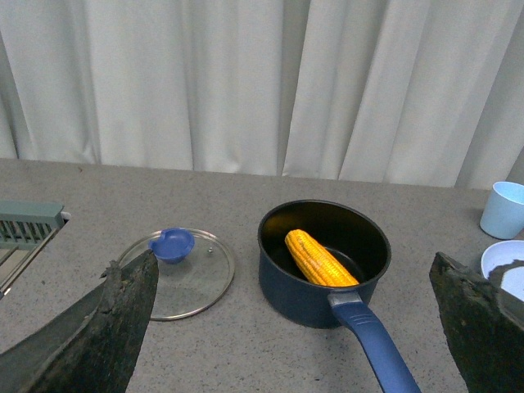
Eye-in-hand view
### Under 20 cm from my fingertips to the dark navy round saucepan?
no

### Under 25 cm from my fingertips to the blue knob?
no

